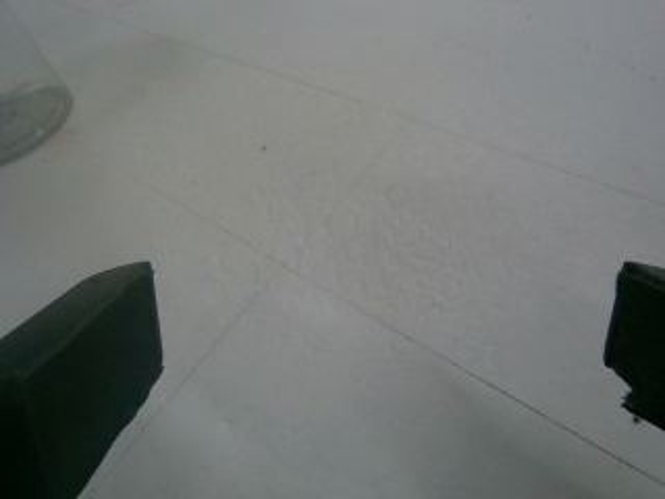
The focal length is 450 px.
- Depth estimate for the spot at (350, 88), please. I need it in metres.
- About 0.23 meters.
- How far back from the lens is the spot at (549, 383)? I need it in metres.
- About 0.13 meters.
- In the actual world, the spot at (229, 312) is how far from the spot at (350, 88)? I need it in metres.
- About 0.13 meters.
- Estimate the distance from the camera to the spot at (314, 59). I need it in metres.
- About 0.25 meters.
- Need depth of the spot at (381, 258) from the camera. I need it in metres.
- About 0.17 meters.
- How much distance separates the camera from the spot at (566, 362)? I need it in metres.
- About 0.14 meters.
